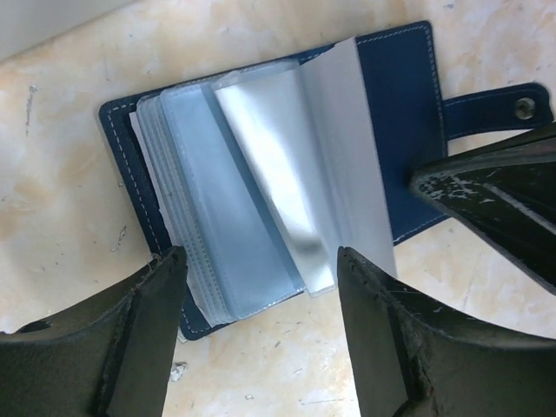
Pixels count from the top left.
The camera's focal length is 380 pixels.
So how far is pixel column 454, row 115 from pixel column 435, row 114? Use centimetres.
=> around 1.0 centimeters
What's the range from the camera to pixel column 454, row 115? Use centimetres.
=> around 19.8 centimeters
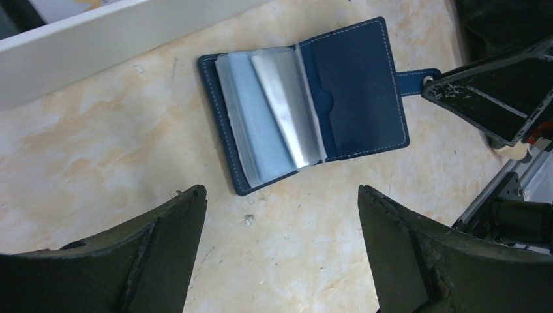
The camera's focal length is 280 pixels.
So how far is pixel column 174, row 178 from pixel column 285, row 146? Use centimetres.
=> around 8.4 centimeters
What's the range from the camera to pixel column 214, row 278? Use centimetres.
=> around 20.1 centimeters
